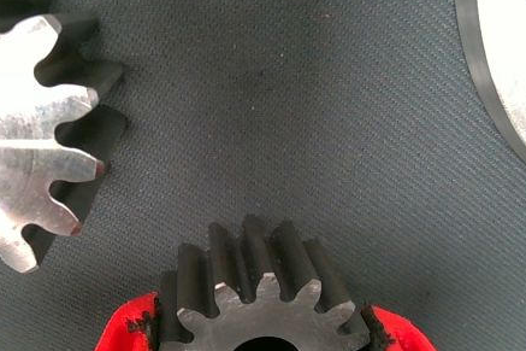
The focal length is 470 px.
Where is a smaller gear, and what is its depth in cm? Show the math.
Location: (237, 337)
Opposite edges: (160, 331), (346, 331)
Size in pixels = 346 - 160 = 186 px
Physical size ≈ 3.4 cm
Depth = focal length * physical size / size in pixels = 470 * 3.4 / 186 = 8.6 cm
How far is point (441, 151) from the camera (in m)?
0.102
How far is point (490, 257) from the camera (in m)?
0.114
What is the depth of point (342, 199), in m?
0.106
